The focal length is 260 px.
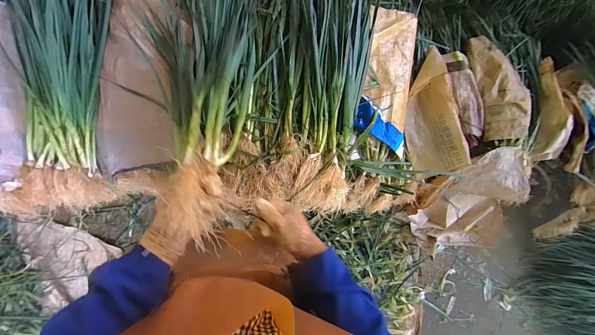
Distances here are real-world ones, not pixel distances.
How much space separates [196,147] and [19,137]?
73.3 cm

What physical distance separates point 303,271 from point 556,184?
50.39 inches

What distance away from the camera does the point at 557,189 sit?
112.7 cm

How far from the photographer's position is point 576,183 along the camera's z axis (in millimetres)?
1116

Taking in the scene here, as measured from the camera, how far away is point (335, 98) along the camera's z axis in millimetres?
701

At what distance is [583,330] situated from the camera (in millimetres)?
1467

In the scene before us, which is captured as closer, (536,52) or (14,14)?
(14,14)

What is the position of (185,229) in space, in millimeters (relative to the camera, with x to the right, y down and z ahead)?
(-166, 92, 384)

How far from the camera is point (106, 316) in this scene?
323 millimetres

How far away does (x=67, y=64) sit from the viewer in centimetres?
70.1

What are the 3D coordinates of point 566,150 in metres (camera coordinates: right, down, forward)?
(1.094, -0.070, 1.074)

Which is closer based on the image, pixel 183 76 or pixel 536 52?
pixel 183 76

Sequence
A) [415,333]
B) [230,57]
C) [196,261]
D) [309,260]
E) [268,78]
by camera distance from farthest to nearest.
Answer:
[415,333] > [268,78] > [196,261] > [230,57] > [309,260]

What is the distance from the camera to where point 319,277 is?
1.367 feet

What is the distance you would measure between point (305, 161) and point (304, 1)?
43.0 cm

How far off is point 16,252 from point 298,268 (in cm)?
159.3

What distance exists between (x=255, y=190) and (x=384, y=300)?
109.8 centimetres

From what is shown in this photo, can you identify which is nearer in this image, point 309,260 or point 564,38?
point 309,260

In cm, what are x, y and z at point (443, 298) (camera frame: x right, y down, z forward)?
(82.0, 73.6, 147.1)

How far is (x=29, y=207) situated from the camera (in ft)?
2.637

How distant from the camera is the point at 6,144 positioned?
0.749 meters

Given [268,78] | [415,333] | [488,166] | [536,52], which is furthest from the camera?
[415,333]

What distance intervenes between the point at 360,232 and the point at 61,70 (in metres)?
1.243
